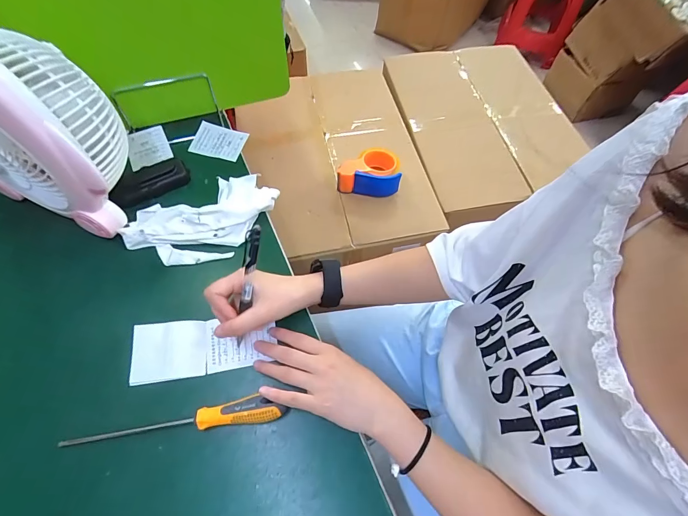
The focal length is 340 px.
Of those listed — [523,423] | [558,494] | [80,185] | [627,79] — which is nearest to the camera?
[558,494]

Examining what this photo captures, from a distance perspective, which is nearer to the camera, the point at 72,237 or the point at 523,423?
the point at 523,423

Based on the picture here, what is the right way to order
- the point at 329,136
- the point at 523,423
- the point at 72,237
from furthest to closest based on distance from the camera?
the point at 329,136 > the point at 72,237 > the point at 523,423

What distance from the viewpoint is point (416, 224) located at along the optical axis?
73.3 centimetres

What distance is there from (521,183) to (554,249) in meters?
0.712

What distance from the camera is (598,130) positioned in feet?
4.987

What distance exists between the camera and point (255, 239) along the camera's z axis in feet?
1.224

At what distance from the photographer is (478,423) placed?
41.9cm

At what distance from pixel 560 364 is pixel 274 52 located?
537 mm

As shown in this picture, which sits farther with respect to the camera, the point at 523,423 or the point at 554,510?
the point at 523,423

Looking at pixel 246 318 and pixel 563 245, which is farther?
pixel 246 318

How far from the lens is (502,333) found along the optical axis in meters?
0.371

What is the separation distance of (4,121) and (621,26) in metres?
1.831

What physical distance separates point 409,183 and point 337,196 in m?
0.179

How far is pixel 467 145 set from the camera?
90.7 cm

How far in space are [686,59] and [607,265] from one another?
1759mm

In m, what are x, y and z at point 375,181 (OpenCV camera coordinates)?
(0.067, -0.165, 0.734)

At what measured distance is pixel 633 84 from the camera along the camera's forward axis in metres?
1.372

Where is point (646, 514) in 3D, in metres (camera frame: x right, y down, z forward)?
(0.195, 0.166, 0.221)

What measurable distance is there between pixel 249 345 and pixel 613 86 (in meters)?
1.707

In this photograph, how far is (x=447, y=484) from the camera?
0.355m

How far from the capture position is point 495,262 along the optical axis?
0.380m

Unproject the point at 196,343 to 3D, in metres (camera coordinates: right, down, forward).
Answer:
(-0.181, 0.105, 0.417)
